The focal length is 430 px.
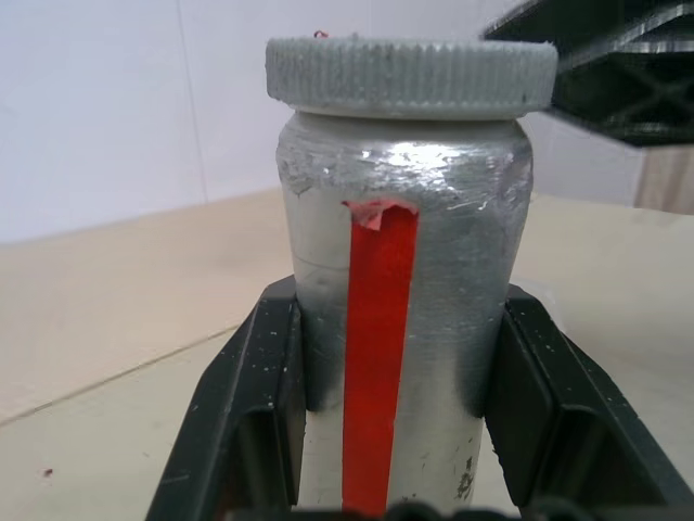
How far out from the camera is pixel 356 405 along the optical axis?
0.069 m

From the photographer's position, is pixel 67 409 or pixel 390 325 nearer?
pixel 390 325

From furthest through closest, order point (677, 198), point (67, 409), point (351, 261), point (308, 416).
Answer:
point (677, 198), point (67, 409), point (308, 416), point (351, 261)

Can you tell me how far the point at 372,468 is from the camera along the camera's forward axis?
2.94 inches

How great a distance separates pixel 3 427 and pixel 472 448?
9.83 inches

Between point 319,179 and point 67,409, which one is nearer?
point 319,179

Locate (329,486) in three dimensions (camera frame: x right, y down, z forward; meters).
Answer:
(-0.004, 0.047, 0.089)

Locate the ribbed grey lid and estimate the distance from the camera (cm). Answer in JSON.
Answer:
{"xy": [411, 76], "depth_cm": 5.5}

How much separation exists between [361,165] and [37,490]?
0.216 m

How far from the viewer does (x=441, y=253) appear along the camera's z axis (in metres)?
0.061

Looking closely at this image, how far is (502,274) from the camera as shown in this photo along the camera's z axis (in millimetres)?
68

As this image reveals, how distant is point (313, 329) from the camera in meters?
0.075

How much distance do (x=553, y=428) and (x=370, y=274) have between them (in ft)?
0.113

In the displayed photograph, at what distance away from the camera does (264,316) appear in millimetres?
74

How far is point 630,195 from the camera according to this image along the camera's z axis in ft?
2.560

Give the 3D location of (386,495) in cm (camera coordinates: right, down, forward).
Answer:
(0.7, 4.3, 7.7)

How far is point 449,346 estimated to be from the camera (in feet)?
0.224
